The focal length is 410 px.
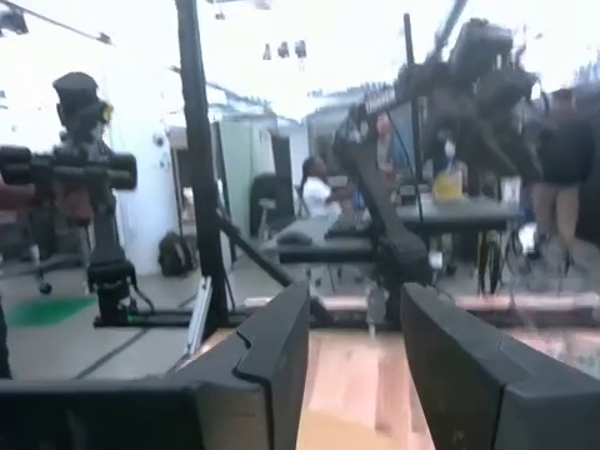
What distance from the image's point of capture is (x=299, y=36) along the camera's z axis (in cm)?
415.1

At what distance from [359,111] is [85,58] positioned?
393.9 centimetres

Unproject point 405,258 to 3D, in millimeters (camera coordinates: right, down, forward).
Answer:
(189, 59, 717)

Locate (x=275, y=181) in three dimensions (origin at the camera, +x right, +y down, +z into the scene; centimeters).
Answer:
(-27.0, -48.8, 465.1)

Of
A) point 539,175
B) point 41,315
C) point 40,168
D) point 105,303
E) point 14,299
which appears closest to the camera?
point 539,175

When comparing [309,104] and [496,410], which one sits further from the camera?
[309,104]

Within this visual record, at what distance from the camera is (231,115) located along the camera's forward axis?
4543 millimetres

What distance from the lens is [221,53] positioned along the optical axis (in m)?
4.326

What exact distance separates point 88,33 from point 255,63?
1.558 meters

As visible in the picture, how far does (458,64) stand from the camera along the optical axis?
0.528m

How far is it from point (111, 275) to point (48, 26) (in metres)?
3.852

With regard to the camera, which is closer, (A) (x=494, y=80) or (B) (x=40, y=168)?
(A) (x=494, y=80)

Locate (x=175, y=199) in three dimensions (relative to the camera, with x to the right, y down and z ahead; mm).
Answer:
(-1300, -268, 4338)

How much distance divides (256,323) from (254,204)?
15.311ft

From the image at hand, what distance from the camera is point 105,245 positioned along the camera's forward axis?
32.92 inches

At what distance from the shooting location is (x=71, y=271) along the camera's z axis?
4576 millimetres

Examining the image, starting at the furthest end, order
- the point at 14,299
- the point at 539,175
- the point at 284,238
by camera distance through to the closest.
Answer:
1. the point at 14,299
2. the point at 284,238
3. the point at 539,175

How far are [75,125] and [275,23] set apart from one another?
13.002 feet

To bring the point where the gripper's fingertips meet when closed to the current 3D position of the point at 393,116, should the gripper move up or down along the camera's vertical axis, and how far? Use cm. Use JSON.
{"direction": "up", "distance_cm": 20.8}

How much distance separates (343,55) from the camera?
4.139 metres

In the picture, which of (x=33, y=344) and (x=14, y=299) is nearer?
(x=33, y=344)

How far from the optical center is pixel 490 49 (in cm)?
50.8

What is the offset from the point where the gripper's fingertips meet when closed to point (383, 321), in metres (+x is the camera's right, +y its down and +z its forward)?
(0.139, 0.161, 0.640)

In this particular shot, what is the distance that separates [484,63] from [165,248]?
3.896 metres

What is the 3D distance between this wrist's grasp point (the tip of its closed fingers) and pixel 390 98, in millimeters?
627

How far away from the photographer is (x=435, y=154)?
0.509 meters

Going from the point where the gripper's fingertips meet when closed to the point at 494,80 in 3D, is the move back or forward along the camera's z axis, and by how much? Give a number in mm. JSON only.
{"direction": "forward", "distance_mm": 385}
